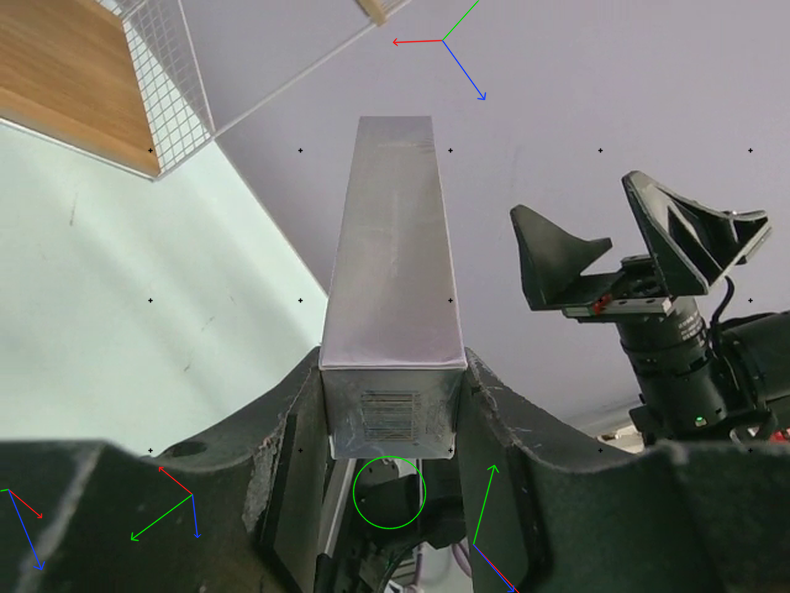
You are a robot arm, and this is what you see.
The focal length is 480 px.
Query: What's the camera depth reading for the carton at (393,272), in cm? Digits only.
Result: 14.9
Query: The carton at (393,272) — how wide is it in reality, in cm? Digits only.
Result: 3.6
